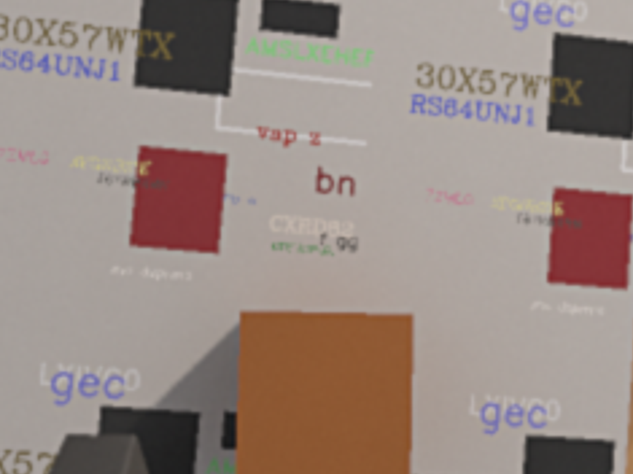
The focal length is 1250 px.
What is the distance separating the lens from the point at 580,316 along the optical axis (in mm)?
258

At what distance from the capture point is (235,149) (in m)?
0.259

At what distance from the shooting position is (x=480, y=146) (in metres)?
0.261

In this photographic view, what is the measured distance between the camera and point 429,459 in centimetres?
25.4

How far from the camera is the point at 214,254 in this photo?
0.256 meters

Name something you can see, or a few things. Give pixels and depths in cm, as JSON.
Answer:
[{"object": "block", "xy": [324, 399], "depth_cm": 22.3}, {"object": "book", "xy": [189, 187], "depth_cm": 25.8}]

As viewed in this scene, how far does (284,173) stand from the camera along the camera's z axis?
10.18 inches
